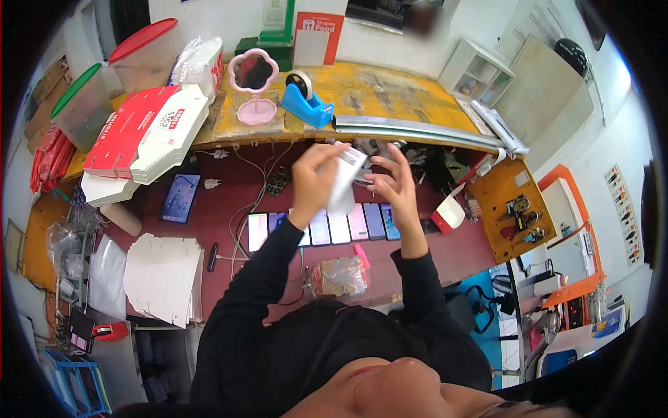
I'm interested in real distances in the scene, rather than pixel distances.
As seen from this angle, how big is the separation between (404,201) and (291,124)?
31.8cm

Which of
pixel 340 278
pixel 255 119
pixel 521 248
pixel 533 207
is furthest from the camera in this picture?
pixel 521 248

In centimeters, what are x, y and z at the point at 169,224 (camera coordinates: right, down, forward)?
(-69.0, 4.6, 72.1)

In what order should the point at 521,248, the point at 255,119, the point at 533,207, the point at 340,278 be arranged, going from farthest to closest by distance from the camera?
the point at 521,248 → the point at 533,207 → the point at 340,278 → the point at 255,119

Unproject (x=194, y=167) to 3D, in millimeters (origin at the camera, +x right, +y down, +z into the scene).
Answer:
(-644, -217, 840)

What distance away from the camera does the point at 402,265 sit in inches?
17.21

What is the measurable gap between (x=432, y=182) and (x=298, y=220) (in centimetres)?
86.1

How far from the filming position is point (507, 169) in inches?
31.61

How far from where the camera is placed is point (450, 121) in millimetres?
639

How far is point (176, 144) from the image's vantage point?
332 mm

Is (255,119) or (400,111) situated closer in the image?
(255,119)

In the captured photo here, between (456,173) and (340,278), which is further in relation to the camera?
(456,173)

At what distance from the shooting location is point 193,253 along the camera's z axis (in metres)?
0.616

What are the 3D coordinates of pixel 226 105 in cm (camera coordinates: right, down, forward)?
(-29.0, -29.9, 48.5)

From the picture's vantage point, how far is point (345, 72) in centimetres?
63.7

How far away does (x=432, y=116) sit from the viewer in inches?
24.26

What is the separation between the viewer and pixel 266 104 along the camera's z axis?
48.7 cm

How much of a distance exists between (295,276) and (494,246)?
1.040 m

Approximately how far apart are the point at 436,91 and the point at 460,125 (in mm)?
201

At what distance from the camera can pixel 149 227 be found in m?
0.687

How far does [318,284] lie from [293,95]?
0.571m

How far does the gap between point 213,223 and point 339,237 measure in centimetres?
50.3

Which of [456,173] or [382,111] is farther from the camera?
[456,173]
